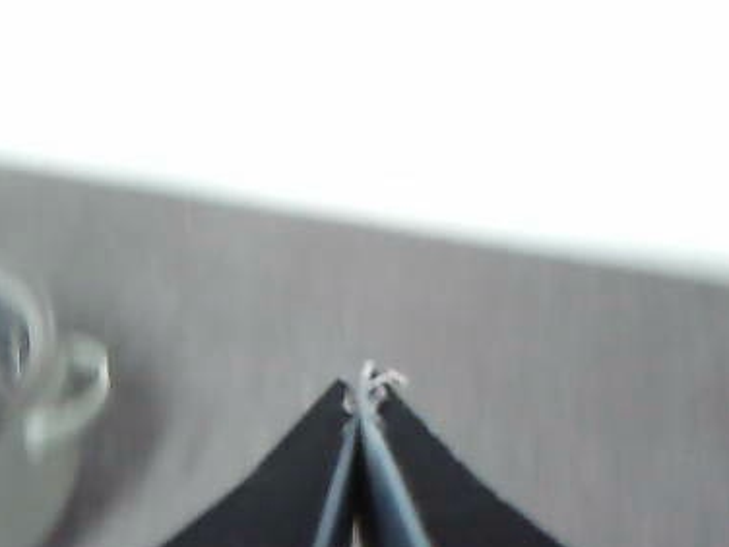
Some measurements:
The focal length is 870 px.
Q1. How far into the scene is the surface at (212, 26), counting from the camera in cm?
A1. Looks like 84.0 centimetres.

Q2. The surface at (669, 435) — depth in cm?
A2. Looks like 70.0 centimetres.

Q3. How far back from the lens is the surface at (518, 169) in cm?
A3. Close to 86.0 centimetres.

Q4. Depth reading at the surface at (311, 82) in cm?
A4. I'd estimate 85.4 centimetres.

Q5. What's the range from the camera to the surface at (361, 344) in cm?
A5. About 76.8 centimetres.

